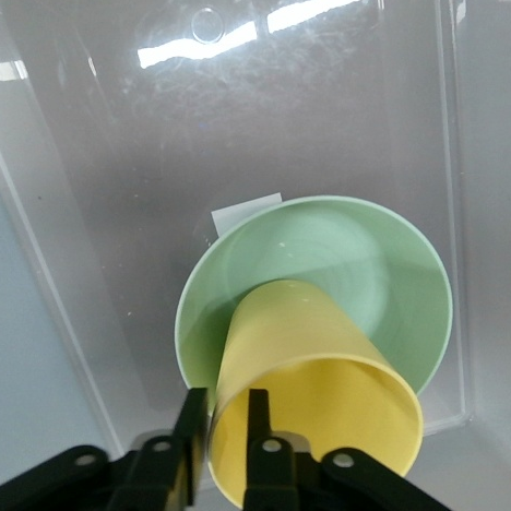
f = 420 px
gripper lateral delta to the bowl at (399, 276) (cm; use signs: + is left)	-8.5
